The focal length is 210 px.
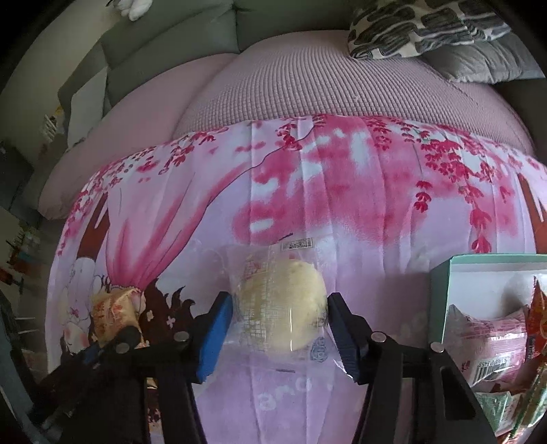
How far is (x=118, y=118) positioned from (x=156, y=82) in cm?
18.7

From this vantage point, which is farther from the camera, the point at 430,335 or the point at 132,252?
the point at 132,252

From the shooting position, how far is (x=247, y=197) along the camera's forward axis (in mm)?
179

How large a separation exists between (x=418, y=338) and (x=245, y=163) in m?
0.208

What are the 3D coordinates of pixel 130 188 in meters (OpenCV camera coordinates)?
(-0.206, -0.074, 0.236)

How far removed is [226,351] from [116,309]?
109 mm

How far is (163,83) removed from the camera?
18.28 inches

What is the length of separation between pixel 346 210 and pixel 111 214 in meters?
0.289

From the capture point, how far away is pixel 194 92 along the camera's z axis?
0.396 m

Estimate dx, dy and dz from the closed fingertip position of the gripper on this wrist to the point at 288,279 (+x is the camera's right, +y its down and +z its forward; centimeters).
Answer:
(0.5, -1.7, -2.2)

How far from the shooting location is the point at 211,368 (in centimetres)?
7.4

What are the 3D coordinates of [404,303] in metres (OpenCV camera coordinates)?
(0.086, 0.043, 0.119)

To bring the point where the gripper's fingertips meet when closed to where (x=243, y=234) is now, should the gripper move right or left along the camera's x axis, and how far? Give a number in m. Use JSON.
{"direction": "left", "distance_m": 0.028}

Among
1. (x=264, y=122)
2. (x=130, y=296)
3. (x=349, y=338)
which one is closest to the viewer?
(x=349, y=338)

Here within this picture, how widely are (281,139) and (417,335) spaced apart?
210mm

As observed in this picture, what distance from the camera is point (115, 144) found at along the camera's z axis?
380 millimetres

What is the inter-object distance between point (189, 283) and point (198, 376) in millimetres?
111

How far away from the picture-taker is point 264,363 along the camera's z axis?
126 millimetres

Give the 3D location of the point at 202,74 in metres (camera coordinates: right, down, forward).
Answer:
(-0.217, -0.482, 0.437)

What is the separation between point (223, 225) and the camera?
0.574ft

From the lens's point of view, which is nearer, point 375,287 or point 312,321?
point 312,321

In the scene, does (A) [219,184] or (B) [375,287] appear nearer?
(B) [375,287]

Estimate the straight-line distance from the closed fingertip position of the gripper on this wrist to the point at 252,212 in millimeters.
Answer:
77

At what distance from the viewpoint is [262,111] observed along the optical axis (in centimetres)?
23.8

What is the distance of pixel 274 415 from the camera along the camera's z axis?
0.358ft

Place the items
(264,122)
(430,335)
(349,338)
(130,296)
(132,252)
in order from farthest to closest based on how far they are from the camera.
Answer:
1. (264,122)
2. (132,252)
3. (130,296)
4. (430,335)
5. (349,338)

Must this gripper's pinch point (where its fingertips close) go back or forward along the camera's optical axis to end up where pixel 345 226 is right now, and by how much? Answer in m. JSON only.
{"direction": "forward", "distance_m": 0.019}
